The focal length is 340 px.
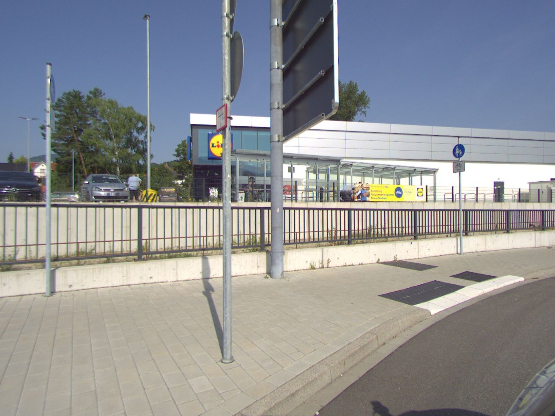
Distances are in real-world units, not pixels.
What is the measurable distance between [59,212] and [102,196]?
1647mm

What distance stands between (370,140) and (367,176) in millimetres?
2963

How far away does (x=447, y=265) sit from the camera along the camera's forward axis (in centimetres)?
836

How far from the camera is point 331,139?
29.1 meters

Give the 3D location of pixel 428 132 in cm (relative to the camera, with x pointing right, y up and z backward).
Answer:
(1358, 654, -3113)

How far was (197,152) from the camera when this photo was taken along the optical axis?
87.7 feet

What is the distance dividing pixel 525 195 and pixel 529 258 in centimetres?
3000

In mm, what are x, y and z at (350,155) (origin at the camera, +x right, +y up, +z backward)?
(6223, 4322, -29532)

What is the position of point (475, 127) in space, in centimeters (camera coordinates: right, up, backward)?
(1832, 716, -3223)

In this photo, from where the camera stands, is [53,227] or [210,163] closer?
[53,227]

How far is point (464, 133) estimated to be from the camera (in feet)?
105

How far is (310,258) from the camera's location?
7655 mm

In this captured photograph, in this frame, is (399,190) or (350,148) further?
(350,148)

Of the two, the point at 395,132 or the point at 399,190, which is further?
the point at 395,132

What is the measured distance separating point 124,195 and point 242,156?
5864mm

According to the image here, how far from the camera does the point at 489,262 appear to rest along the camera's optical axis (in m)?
8.71

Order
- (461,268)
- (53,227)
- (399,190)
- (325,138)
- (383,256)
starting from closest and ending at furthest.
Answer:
(461,268)
(383,256)
(53,227)
(399,190)
(325,138)

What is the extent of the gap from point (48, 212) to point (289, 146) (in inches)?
749

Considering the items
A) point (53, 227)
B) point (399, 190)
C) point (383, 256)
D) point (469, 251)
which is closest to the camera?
point (383, 256)

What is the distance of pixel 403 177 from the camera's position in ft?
101

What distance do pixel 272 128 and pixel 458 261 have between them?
5.87 meters

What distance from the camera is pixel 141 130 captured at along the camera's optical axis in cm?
7494

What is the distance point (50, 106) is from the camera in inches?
198
